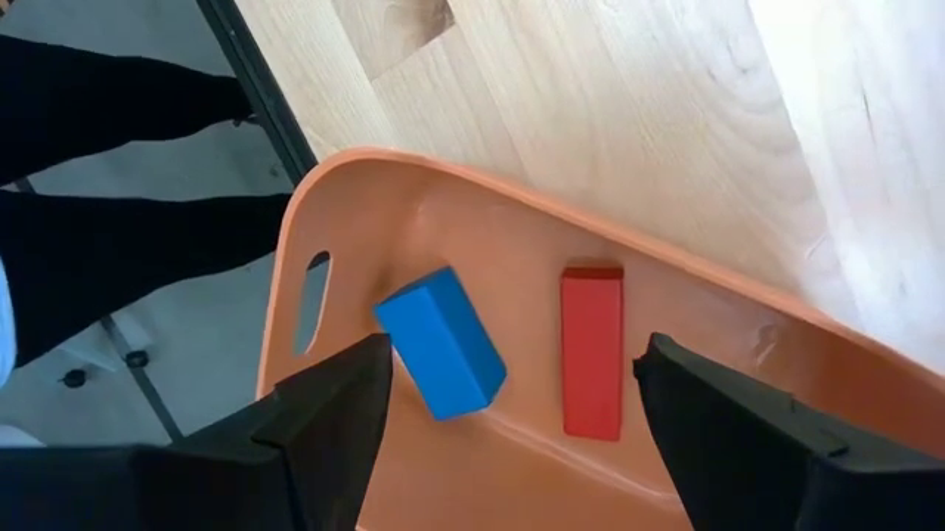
**One person says the long red brick located at (592, 351) is left of the blue brick located at (440, 342) in the camera view; another says right. Which word did the mistaken person use: right or left?**
left

**If the frame were rotated by one half-turn, where would the blue brick located at (440, 342) sit relative to the long red brick located at (592, 351), left or right?**
right

